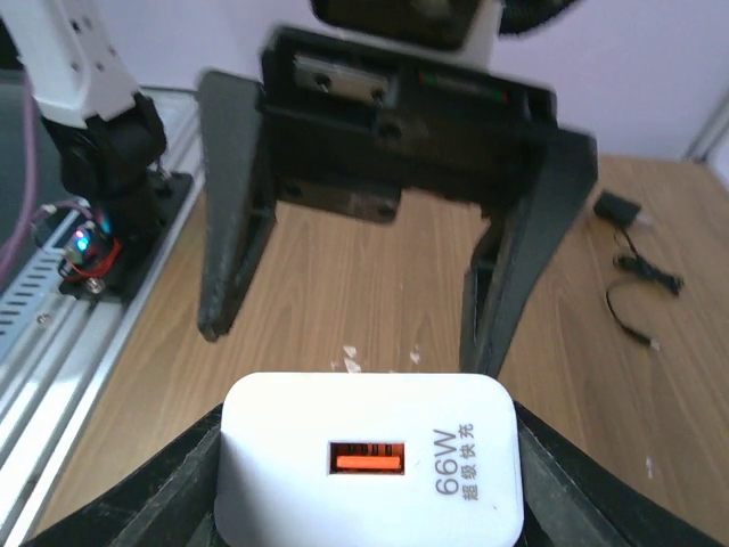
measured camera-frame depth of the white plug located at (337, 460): 8 cm
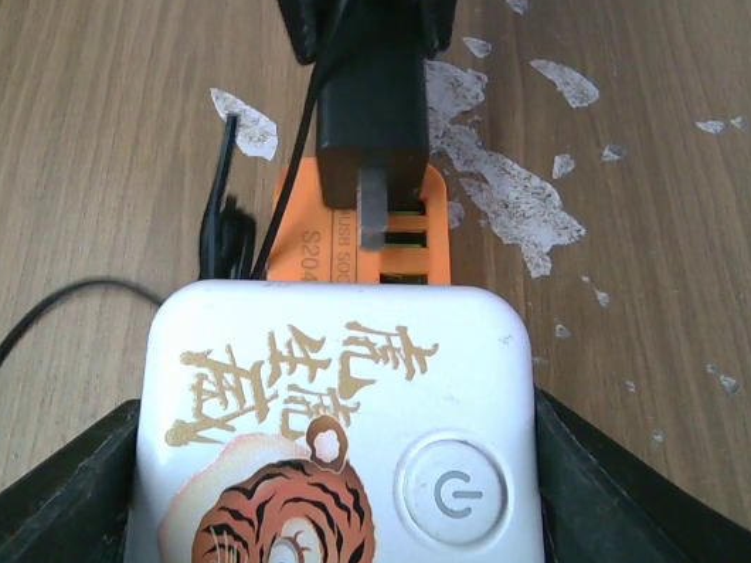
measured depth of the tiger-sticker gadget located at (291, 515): 7 cm
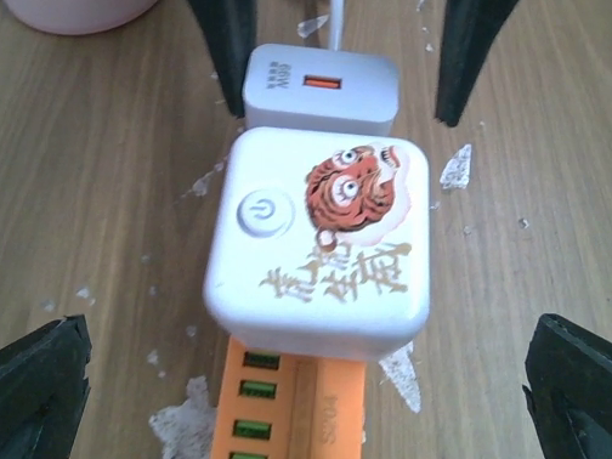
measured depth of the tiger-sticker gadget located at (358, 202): 13 cm
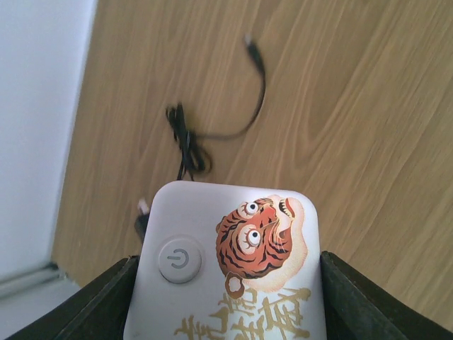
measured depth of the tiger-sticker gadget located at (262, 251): 8 cm
